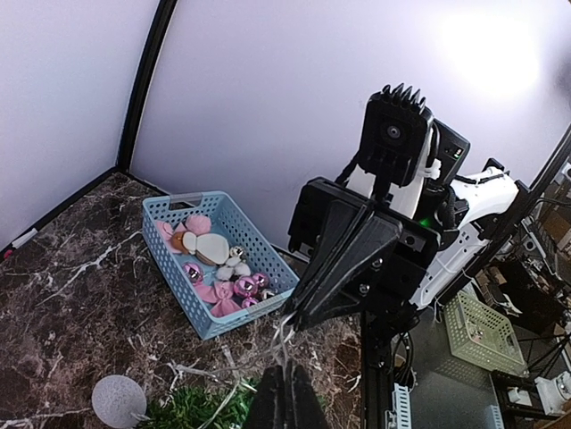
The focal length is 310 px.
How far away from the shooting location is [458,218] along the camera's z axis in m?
0.293

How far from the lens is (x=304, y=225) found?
0.224 meters

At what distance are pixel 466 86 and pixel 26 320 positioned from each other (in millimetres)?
944

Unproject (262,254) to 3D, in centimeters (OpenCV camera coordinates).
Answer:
(-3.2, 7.9, 62.7)

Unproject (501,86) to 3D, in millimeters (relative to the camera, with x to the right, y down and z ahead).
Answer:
(510, -295, 526)

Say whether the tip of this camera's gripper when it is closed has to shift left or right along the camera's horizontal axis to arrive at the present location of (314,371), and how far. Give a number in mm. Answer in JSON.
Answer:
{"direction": "right", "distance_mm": 65}

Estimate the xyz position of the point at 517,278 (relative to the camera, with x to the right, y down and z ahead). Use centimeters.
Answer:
(280.3, 73.0, 276.9)

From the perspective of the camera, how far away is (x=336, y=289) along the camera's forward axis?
0.149 metres

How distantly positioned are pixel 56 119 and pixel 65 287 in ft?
0.993

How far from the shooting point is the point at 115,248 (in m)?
0.537

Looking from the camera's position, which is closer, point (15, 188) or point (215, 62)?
point (15, 188)

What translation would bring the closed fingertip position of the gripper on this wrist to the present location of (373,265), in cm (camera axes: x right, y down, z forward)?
(5.4, -2.4, 8.3)

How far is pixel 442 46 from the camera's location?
0.520 meters

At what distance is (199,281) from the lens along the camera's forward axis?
0.544 m

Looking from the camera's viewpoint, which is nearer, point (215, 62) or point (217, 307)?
point (217, 307)

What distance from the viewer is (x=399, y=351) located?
629mm

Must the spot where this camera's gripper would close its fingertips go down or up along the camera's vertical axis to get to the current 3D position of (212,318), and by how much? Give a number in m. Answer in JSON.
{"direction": "down", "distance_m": 0.096}

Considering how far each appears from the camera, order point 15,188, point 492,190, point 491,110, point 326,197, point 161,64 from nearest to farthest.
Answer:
1. point 326,197
2. point 492,190
3. point 15,188
4. point 491,110
5. point 161,64

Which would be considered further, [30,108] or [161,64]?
[161,64]

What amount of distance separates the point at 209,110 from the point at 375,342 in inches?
25.93

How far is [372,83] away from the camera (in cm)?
59.4

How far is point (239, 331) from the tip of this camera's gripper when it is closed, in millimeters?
464

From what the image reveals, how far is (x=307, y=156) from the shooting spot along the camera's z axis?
0.706 meters

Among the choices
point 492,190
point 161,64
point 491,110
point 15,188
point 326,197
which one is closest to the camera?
point 326,197

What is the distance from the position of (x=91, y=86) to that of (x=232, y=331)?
1.802 feet

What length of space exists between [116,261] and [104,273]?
0.122 feet

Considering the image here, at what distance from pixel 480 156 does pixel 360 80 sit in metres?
0.344
